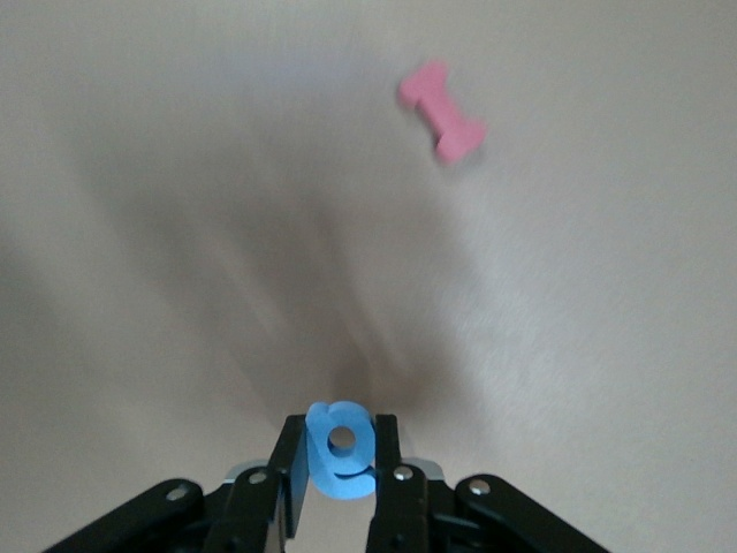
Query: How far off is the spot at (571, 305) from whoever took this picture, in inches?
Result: about 6.1 inches
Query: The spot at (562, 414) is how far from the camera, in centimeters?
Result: about 16.0 centimeters
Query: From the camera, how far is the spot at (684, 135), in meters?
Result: about 0.149 meters
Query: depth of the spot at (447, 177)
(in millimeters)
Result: about 153 millimeters
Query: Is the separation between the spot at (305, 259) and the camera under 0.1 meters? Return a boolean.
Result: false
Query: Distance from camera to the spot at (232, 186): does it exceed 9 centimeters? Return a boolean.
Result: true
